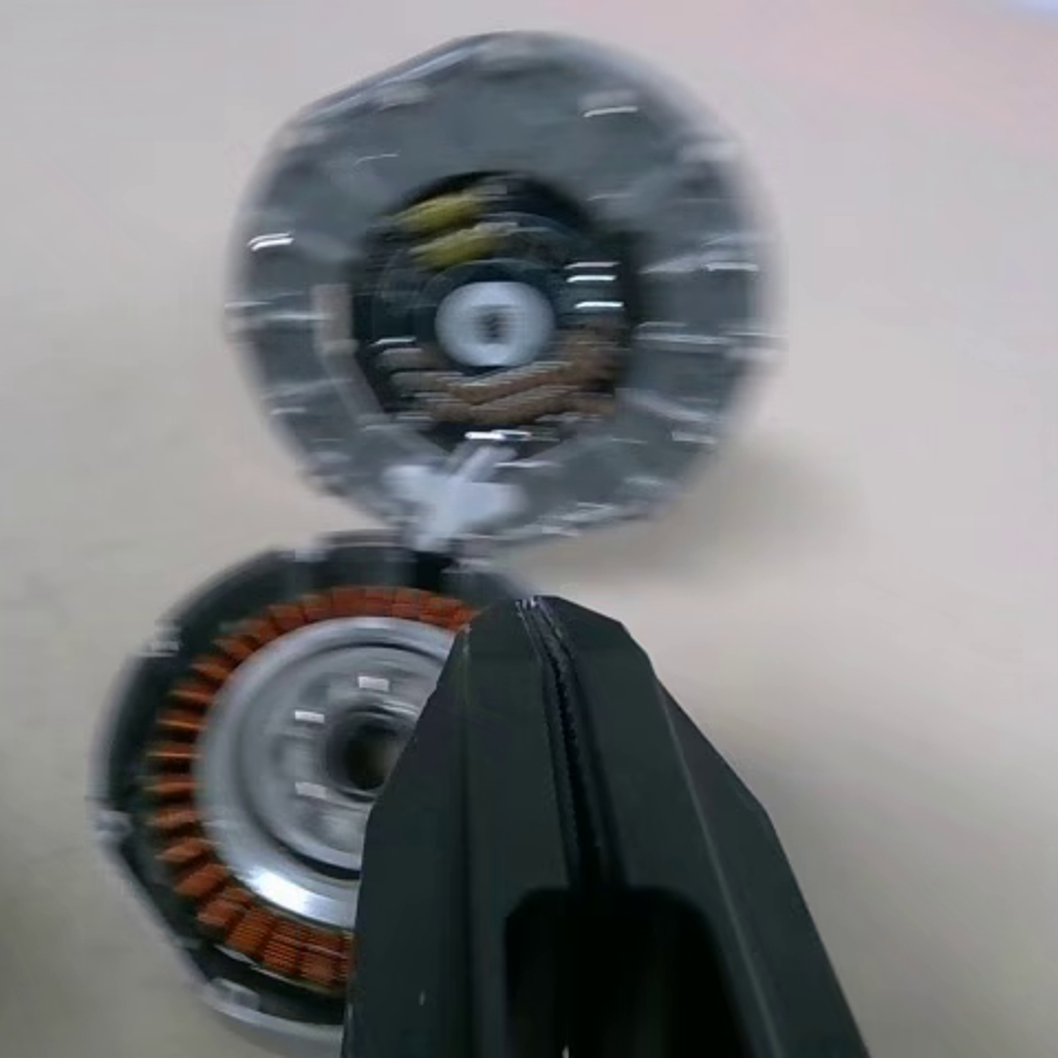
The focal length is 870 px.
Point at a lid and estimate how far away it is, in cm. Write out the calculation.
Pixel: (497, 276)
Endpoints: (253, 378), (746, 210)
Span in the image = sqrt((746 - 253)^2 + (378 - 210)^2) = 521 px
True span ≈ 9.1 cm
Depth = focal length * true span / span in the image = 870 * 9.1 / 521 = 15.2 cm
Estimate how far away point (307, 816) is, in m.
0.147
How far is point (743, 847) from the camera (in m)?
0.063
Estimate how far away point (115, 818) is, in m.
0.143
